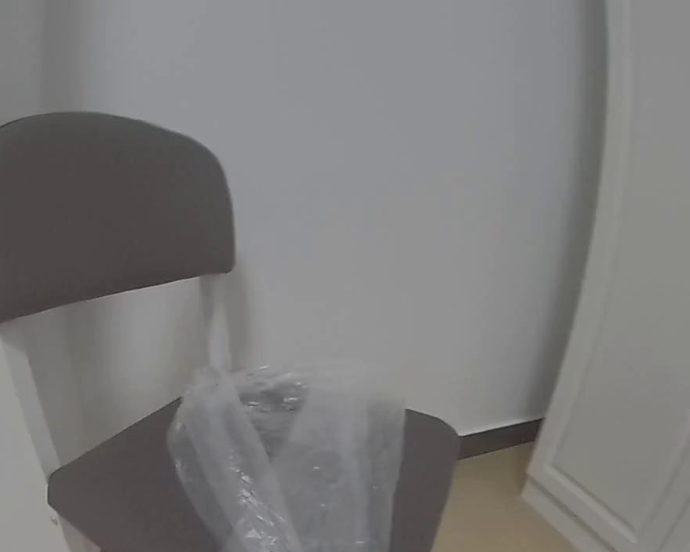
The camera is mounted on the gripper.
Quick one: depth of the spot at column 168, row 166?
I'd estimate 492 millimeters.

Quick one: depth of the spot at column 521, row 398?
I'd estimate 1190 millimeters.

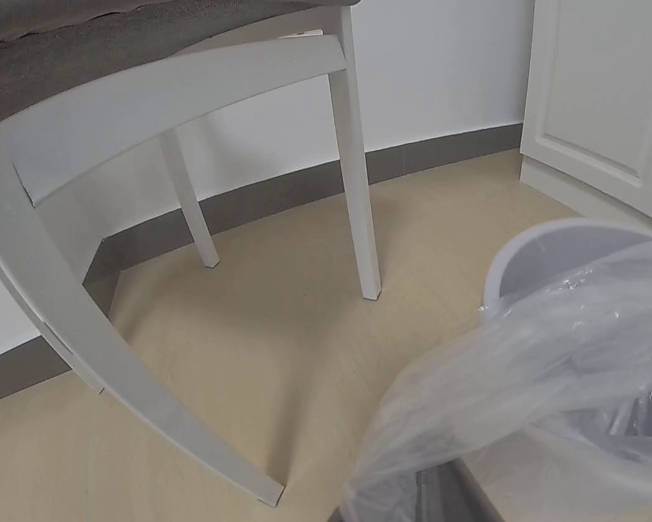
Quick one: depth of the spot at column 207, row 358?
I'd estimate 503 millimeters.

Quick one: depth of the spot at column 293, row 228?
I'd estimate 767 millimeters.

